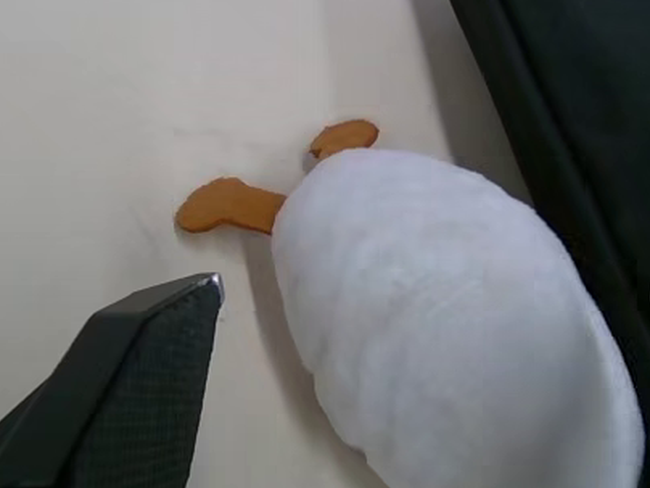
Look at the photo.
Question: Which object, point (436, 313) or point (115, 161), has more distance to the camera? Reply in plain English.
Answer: Comparing point (436, 313) with point (115, 161), the object at greater depth is point (115, 161).

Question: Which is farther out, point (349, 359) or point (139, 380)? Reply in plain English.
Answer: Looking at point (349, 359) and point (139, 380), the one further back is point (349, 359).

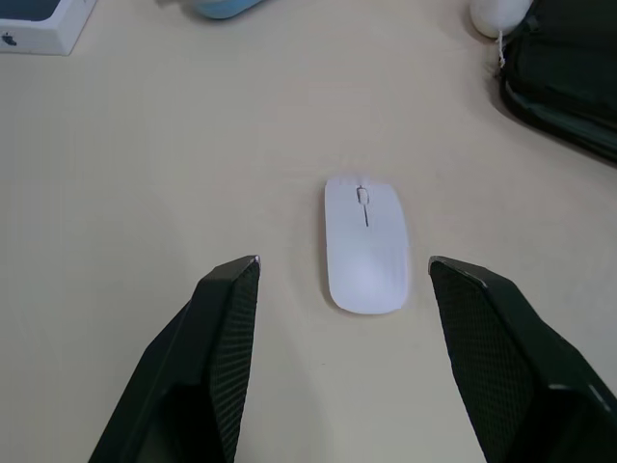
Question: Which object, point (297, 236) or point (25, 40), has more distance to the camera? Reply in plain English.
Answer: Comparing point (297, 236) with point (25, 40), the object at greater depth is point (25, 40).

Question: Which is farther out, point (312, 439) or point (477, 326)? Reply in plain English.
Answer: Looking at point (312, 439) and point (477, 326), the one further back is point (312, 439).

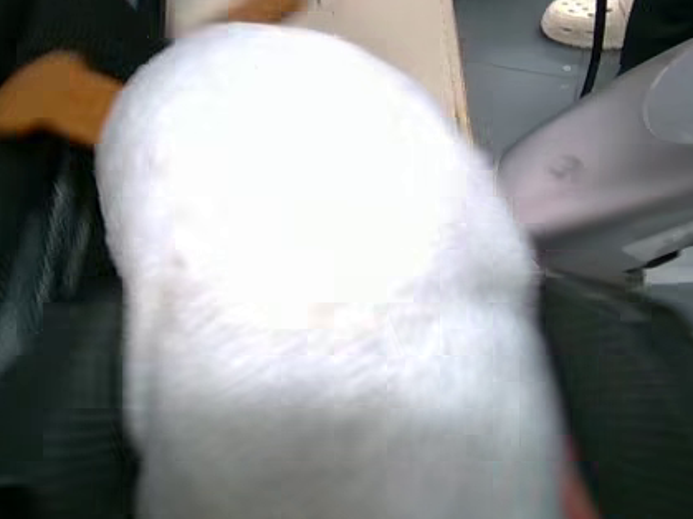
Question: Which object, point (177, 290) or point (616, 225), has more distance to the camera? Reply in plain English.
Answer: Comparing point (177, 290) with point (616, 225), the object at greater depth is point (616, 225).

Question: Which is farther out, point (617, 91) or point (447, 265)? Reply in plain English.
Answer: Looking at point (617, 91) and point (447, 265), the one further back is point (617, 91).

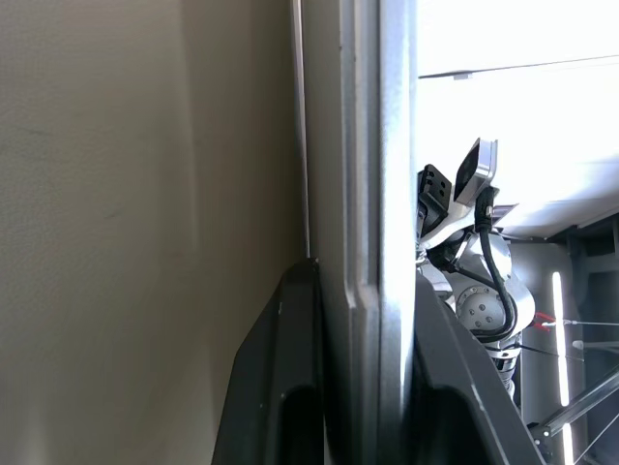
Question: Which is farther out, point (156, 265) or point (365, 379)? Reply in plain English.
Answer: Looking at point (156, 265) and point (365, 379), the one further back is point (156, 265).

